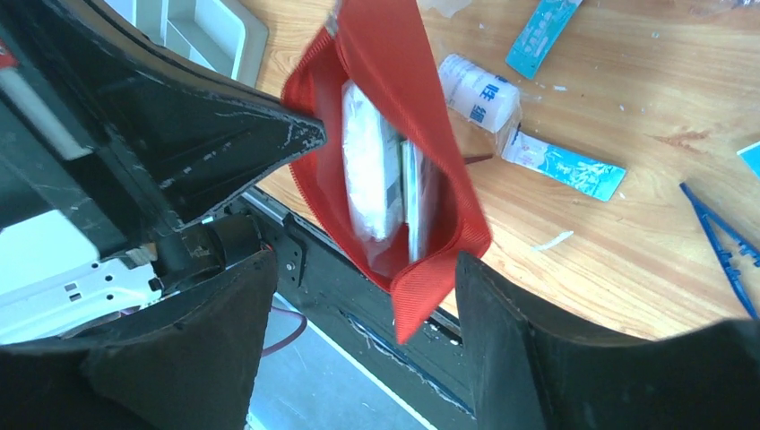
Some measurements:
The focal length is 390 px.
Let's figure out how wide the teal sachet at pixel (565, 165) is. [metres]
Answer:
0.021 metres
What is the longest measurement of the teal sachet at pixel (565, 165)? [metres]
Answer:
0.075 metres
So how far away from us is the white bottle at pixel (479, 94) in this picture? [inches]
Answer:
9.9 inches
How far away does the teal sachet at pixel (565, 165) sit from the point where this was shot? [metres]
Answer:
0.253 metres
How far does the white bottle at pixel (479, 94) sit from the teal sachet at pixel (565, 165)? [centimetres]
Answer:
7.4 centimetres
